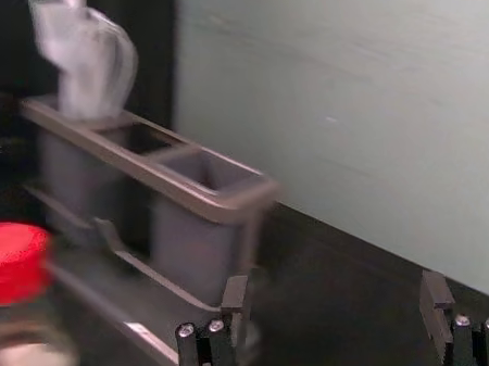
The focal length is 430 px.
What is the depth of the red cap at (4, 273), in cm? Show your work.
True size ~ 3.4 cm
Opposite edges: (4, 223), (4, 305)
Apparent size = 305 - 223 = 82 px
Distance = focal length * true size / apparent size = 430 * 3.4 / 82 = 17.8 cm
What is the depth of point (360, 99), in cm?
83.0
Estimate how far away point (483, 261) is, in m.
0.785
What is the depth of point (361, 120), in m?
0.839
